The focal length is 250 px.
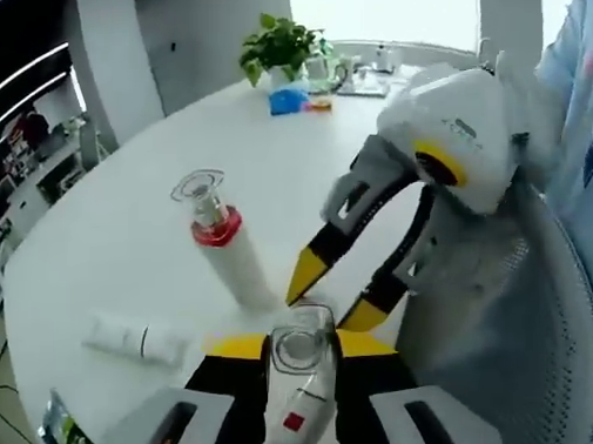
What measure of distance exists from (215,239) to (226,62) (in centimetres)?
306.3

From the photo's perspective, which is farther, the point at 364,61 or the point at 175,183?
the point at 364,61

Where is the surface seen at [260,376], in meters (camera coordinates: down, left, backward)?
(0.051, 0.012, -0.070)

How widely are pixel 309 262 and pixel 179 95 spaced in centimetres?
378.7

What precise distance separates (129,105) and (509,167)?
10.256 ft

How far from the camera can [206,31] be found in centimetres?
219.3

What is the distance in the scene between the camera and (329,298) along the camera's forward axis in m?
0.270

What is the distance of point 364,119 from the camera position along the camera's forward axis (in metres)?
0.639

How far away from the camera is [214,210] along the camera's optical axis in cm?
18.3

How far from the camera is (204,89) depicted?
2825 mm

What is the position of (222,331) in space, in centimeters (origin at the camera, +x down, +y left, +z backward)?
(12.4, 8.4, -25.5)

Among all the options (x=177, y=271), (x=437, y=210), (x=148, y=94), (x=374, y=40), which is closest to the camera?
(x=437, y=210)

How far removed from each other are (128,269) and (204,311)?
18.5 centimetres

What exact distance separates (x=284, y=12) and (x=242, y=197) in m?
2.441

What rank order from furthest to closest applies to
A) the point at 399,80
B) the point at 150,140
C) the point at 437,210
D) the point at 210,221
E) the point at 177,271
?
the point at 399,80 → the point at 150,140 → the point at 177,271 → the point at 210,221 → the point at 437,210

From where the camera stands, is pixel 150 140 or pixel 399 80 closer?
pixel 150 140

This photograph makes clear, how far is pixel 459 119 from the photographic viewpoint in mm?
72

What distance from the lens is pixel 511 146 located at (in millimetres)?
70

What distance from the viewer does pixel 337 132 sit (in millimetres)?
590

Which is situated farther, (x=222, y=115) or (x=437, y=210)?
(x=222, y=115)

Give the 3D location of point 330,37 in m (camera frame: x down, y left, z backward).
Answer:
(-1.723, -0.306, -1.844)

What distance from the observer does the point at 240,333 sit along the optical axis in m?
0.252

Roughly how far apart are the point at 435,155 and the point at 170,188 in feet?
1.806
